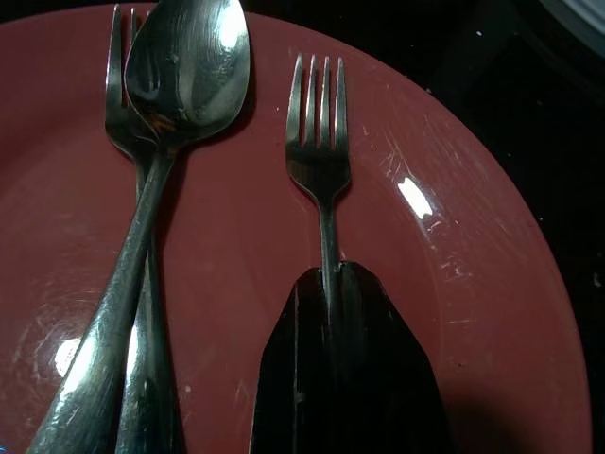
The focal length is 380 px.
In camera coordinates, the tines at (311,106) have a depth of 12.6 centimeters.
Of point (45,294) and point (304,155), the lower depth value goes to point (45,294).
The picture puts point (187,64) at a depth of 11.8 centimeters.
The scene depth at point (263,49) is 12.7 centimeters.
